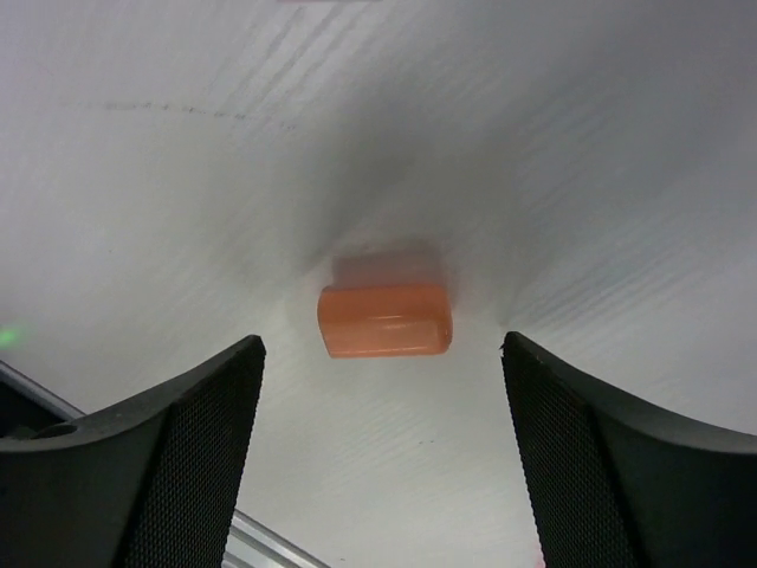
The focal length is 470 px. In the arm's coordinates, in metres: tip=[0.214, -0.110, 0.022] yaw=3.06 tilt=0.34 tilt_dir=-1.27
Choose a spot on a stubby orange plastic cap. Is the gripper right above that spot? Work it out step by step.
Stubby orange plastic cap: pixel (390, 320)
Where the gripper would land: (379, 343)
Offset right in the picture ≈ 0.003 m
Offset up in the picture ≈ 0.011 m
Picture right, in the arm's axes = (cos(yaw), sin(yaw)) = (cos(3.06), sin(3.06)) = (-0.997, 0.082)
Picture up, in the arm's axes = (-sin(yaw), cos(yaw)) = (-0.082, -0.997)
Move = offset right · picture right + offset up · picture up = 0.003 · (-0.997, 0.082) + 0.011 · (-0.082, -0.997) = (-0.004, -0.011) m
New position = tip + move = (0.214, -0.110) + (-0.004, -0.011) = (0.210, -0.121) m
Distance to move = √((-0.004)² + (-0.011)²) = 0.012 m
Lined up (within 0.02 m)? 0.012 < 0.02, so yes
